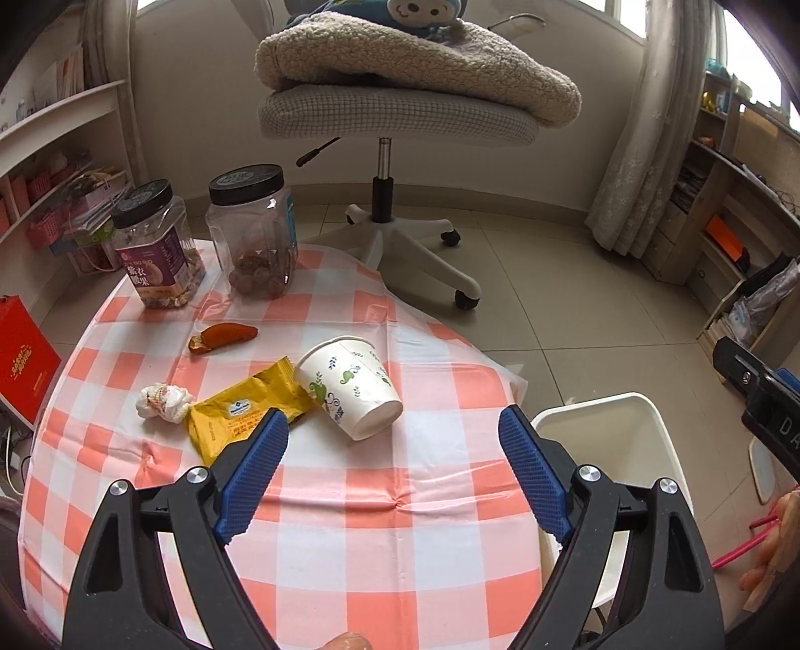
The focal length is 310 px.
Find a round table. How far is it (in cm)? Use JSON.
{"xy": [400, 550], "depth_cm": 20.0}
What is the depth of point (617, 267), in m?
1.053
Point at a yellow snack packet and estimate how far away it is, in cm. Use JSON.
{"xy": [245, 410], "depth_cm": 26.6}
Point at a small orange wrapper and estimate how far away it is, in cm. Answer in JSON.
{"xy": [223, 338], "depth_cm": 31.7}
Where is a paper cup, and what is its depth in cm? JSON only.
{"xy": [353, 388], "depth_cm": 24.5}
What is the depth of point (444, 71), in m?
0.311
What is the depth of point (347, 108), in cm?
31.3
